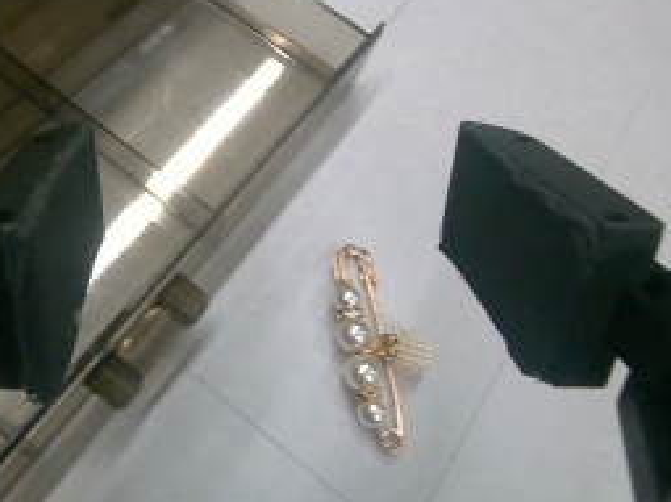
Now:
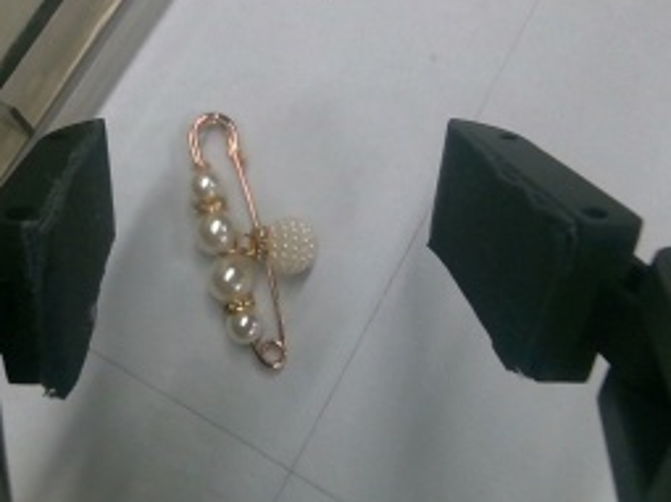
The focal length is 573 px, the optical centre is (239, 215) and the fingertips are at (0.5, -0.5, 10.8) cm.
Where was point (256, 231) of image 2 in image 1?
[385, 336]
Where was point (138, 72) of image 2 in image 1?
[294, 209]
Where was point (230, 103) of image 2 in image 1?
[363, 240]
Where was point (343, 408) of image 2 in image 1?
[447, 499]
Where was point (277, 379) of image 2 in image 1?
[394, 465]
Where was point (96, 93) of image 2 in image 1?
[262, 219]
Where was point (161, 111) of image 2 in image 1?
[311, 239]
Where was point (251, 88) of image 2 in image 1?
[379, 231]
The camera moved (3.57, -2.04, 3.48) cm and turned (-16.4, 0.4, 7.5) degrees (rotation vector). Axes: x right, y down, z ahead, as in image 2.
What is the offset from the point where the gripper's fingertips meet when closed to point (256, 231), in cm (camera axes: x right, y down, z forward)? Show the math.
In image 1: (385, 336)
Lens distortion: small
Without the rotation = (385, 336) rotated by (16.4, -0.4, -7.5) degrees = (382, 151)
Shift in x = 382 - 256 = 126 px
Pixels from centre = 382 - 239 = 143 px
Depth = (focal length * move right - pixels from centre * move ahead) / shift = (573 * 3.57 - 143 * 3.48) / 126 = (2045.61 - 497.64) / 126 = 1547.97 / 126 = 12.3 cm
Right of the camera = (x - centre x) * depth / focal length = (256 - 239) * 12.3 / 573 = 0.4 cm
Down from the camera = (y - centre y) * depth / focal length = (231 - 215) * 12.3 / 573 = 0.3 cm
Offset = (right, down, depth) - fingertips = (0.4, 0.3, 12.3) - (0.5, -0.5, 10.8) = (-0.1, 0.8, 1.5) cm
Between the fingers? maybe
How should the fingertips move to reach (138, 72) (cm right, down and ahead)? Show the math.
In image 1: (294, 209)
Lens distortion: small
Without the rotation = (294, 209) rotated by (16.4, -0.4, -7.5) degrees = (280, 33)
Shift in x = 280 - 138 = 142 px
Pixels from centre = 280 - 239 = 41 px
Depth = (focal length * move right - pixels from centre * move ahead) / shift = (573 * 3.57 - 41 * 3.48) / 142 = (2045.61 - 142.68) / 142 = 1902.93 / 142 = 13.4 cm
Right of the camera = (x - centre x) * depth / focal length = (138 - 239) * 13.4 / 573 = -2.4 cm
Down from the camera = (y - centre y) * depth / focal length = (72 - 215) * 13.4 / 573 = -3.3 cm
Offset = (right, down, depth) - fingertips = (-2.4, -3.3, 13.4) - (0.5, -0.5, 10.8) = (-2.9, -2.8, 2.6) cm
Between the fingers? no
